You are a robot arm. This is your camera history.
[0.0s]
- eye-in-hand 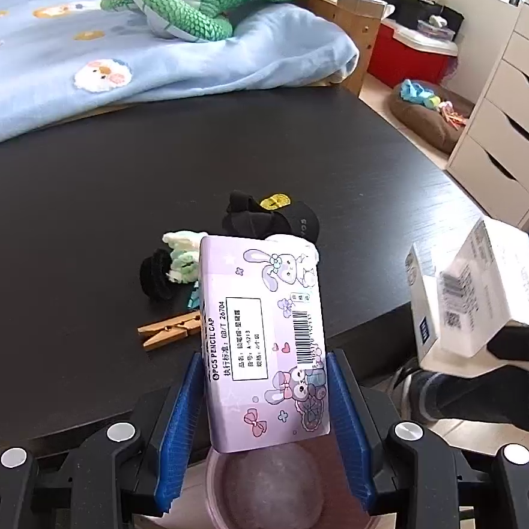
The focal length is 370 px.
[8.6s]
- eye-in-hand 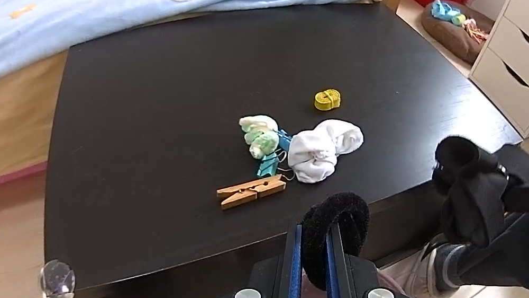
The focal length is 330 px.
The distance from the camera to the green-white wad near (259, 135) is 30.2 centimeters.
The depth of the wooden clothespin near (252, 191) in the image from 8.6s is 27.5 centimeters.
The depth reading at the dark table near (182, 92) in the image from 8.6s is 35.7 centimeters.
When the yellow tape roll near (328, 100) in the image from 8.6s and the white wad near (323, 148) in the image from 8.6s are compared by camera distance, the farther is the yellow tape roll.
